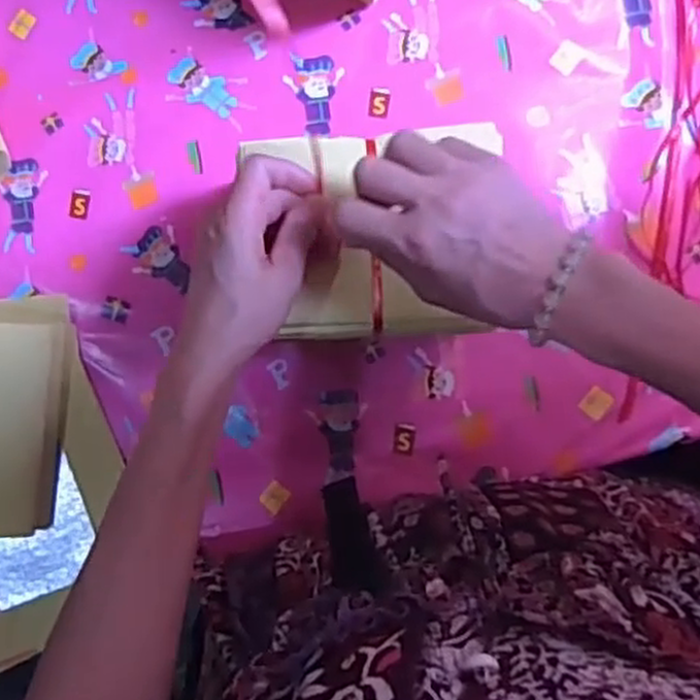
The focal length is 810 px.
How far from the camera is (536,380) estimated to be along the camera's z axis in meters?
0.638

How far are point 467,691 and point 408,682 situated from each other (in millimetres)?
20

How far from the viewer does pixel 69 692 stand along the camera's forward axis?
372mm

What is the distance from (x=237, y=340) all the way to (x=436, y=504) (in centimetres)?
15.7

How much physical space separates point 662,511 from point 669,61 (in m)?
0.327

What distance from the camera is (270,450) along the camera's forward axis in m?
0.640

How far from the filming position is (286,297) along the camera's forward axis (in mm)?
457

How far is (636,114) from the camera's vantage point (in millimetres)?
624

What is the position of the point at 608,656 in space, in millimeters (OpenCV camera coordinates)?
(89, 106, 324)

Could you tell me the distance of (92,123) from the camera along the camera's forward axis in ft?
2.007

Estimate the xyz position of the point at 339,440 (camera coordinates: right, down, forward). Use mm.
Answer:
(-12, 65, 640)

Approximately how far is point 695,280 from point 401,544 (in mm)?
308

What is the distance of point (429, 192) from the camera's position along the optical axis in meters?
0.403

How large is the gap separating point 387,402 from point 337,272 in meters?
0.163

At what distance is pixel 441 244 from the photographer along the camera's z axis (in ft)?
1.328

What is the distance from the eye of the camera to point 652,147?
2.043 feet

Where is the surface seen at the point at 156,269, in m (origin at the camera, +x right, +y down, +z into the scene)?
(-0.155, -0.066, 0.623)

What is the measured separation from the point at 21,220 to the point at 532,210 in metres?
0.410
